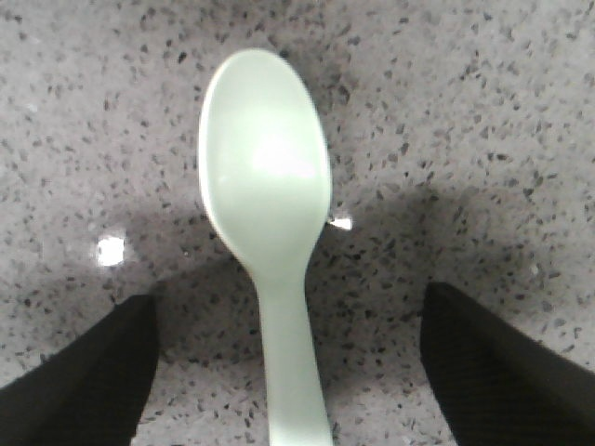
Query: How far to the side of the end effector does the spoon lie? Report lengths in mm.
Result: Left: 6 mm.
Query: how far do the fingers have to go forward to get to the spoon
Report lengths in mm.
Result: 6 mm.
Query: camera view, up or down, to get the fingers pointed at the spoon
Result: Up.
